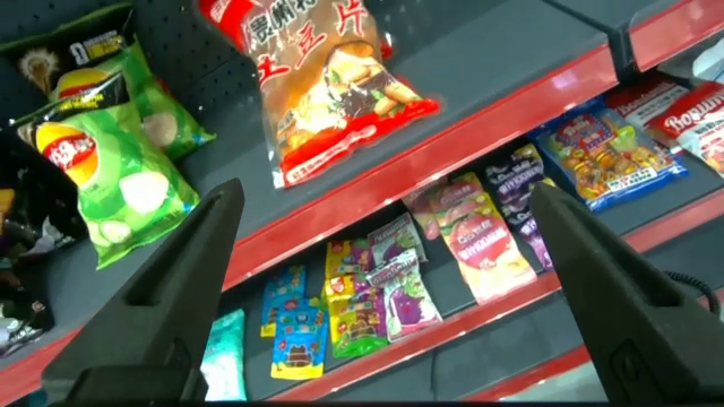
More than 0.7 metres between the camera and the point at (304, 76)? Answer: no
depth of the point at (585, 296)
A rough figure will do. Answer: 0.10 metres
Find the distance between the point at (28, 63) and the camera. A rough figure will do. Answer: 0.47 metres
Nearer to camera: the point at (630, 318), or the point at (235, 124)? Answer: the point at (630, 318)
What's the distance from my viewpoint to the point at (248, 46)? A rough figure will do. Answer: 0.40 metres
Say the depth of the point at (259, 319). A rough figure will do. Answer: 0.83 metres
